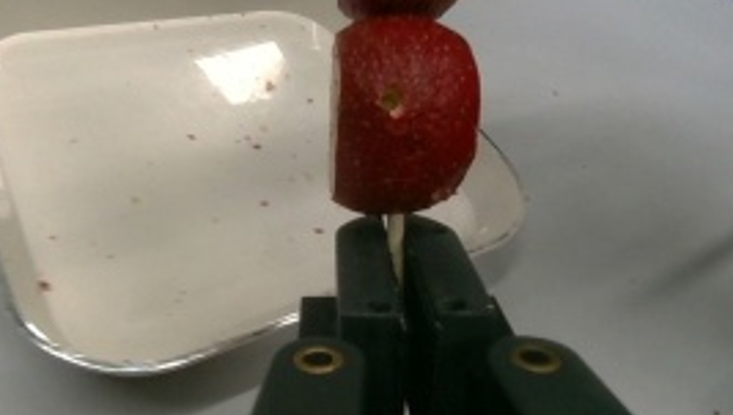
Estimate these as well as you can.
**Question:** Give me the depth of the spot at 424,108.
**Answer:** 83 mm

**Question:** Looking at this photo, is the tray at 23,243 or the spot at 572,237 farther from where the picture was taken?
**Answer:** The spot at 572,237

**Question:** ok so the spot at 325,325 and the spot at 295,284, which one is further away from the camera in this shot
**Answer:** The spot at 295,284

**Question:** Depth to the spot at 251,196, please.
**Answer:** 179 mm

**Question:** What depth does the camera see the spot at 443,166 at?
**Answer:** 86 mm

